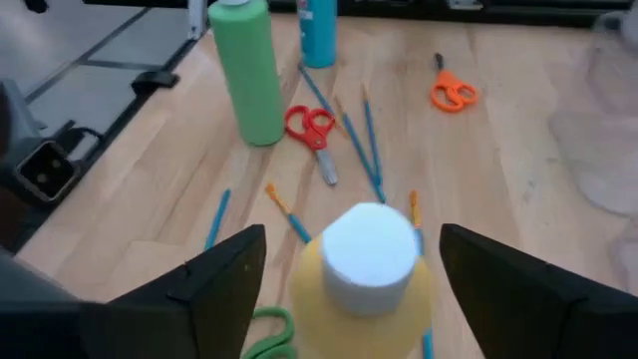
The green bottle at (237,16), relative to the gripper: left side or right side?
Left

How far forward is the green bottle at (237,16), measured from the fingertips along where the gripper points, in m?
About 0.182 m

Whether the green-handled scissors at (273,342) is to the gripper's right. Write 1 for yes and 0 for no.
0

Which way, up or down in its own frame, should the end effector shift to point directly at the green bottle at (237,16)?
Up

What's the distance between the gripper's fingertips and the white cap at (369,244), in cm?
About 2.1 cm

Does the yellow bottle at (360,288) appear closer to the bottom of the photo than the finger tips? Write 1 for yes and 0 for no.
1

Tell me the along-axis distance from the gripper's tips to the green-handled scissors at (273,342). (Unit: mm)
About 69 mm

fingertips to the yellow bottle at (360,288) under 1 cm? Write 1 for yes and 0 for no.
0

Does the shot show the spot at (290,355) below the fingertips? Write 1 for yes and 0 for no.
1

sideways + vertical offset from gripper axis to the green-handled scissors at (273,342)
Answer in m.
Left 0.043 m; down 0.124 m

